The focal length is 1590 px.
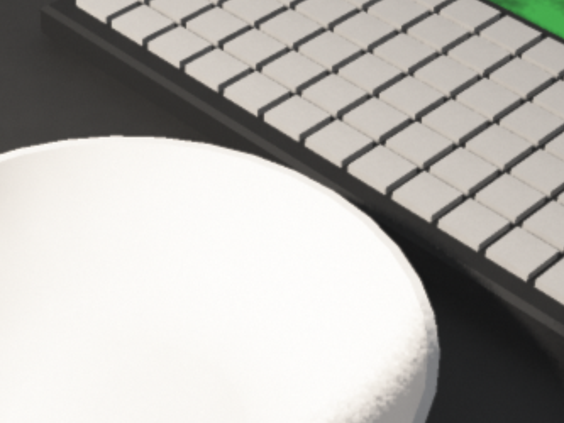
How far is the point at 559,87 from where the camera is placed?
22.16 inches

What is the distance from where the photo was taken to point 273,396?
45.7cm

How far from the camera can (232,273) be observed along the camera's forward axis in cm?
48.2

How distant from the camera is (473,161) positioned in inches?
20.76

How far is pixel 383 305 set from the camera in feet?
1.479

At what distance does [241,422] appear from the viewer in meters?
0.449

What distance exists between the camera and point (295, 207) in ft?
1.561

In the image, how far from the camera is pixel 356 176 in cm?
52.2
